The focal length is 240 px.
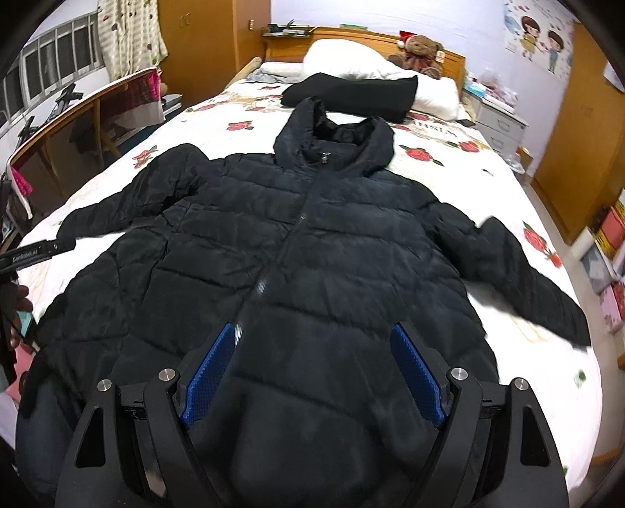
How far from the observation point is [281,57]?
127.4cm

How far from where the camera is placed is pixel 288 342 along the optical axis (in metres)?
0.185

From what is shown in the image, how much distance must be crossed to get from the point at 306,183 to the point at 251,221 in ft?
0.445

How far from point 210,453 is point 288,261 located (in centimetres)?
21.3

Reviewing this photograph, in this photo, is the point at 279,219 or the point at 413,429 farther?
the point at 279,219

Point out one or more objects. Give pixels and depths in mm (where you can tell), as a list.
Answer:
- white pillow (344,59): 887 mm
- bed (520,352)
- teddy bear (420,53)
- wooden desk (97,124)
- big black puffer jacket (313,242): 308 mm

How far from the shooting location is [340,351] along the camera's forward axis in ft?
0.600

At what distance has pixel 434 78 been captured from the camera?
3.042 ft

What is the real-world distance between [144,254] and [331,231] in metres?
0.256

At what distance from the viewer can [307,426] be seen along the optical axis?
5.29 inches

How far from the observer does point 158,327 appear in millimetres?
190

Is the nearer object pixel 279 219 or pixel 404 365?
pixel 404 365

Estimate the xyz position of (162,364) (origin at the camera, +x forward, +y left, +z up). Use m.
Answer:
(0.161, 0.124, -0.085)

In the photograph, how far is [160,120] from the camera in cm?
87.3

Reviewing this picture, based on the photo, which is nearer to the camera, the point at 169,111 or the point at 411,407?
the point at 411,407

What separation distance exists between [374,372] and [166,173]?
1.450 feet

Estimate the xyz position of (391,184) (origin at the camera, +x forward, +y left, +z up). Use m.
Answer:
(0.403, -0.148, 0.141)

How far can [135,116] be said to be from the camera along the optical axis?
847 millimetres
